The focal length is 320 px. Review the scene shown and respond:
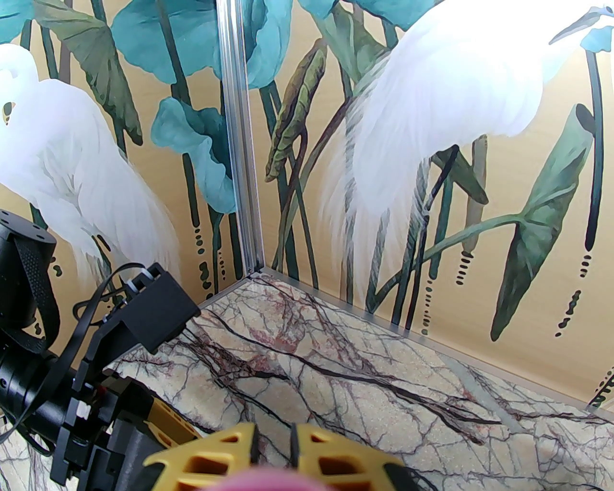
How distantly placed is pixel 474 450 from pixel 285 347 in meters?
0.33

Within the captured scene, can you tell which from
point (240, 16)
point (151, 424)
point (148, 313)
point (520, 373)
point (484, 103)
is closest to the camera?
point (151, 424)

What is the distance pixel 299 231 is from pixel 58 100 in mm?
490

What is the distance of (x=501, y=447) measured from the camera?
10.32 inches

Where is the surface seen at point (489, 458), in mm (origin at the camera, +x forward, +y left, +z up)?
(256, -264, -259)

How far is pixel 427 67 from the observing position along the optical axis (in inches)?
12.71

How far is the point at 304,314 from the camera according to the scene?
551mm

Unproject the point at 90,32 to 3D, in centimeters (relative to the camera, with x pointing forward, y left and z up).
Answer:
(33.8, 28.7, 33.4)

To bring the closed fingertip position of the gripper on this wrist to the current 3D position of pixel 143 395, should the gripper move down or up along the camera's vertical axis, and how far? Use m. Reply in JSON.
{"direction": "down", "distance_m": 0.054}

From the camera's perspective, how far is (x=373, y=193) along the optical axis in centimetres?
46.4

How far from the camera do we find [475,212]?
358 mm

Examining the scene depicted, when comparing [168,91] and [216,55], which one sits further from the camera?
[216,55]

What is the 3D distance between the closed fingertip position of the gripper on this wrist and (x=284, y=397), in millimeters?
345

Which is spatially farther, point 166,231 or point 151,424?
point 166,231

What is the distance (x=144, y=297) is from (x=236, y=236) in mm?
529

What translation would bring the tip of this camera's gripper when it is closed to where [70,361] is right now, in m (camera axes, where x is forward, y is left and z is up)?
(0.061, 0.124, -0.018)

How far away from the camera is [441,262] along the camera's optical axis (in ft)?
1.38

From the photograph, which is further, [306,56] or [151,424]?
[306,56]

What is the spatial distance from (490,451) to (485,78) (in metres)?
0.46

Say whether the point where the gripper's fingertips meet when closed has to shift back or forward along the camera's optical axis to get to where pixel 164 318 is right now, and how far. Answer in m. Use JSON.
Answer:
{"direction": "forward", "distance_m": 0.083}

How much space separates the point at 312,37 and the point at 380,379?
51.9cm

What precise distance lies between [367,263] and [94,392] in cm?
46.3

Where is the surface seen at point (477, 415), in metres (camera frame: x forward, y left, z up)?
(0.319, -0.270, -0.225)

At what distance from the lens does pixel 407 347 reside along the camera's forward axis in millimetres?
455

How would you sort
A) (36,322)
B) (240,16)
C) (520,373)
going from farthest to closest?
(240,16)
(36,322)
(520,373)

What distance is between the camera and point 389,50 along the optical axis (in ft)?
1.14

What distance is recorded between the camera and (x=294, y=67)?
1.520 ft
